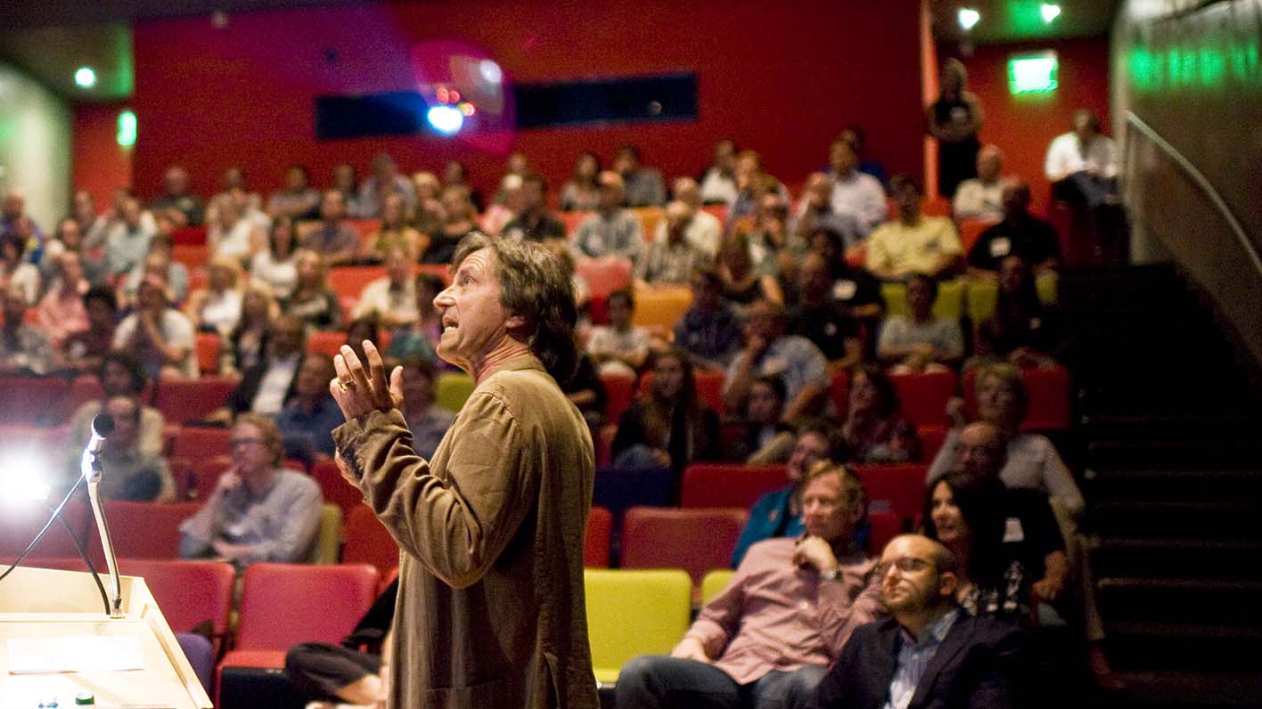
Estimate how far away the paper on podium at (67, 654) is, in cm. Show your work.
Edge pixels: (7, 657), (142, 651)
True size: about 18.2 cm
Size in pixels = sqrt((142 - 7)^2 + (657 - 651)^2) = 135 px
Focal length: about 1420 px
Depth = focal length * true size / size in pixels = 1420 * 18.2 / 135 = 191.4 cm
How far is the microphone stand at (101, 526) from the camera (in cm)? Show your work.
Edge pixels: (99, 417), (110, 616)
True size: about 28.6 cm
Size in pixels = sqrt((110 - 99)^2 + (616 - 417)^2) = 199 px
Depth = focal length * true size / size in pixels = 1420 * 28.6 / 199 = 204.1 cm
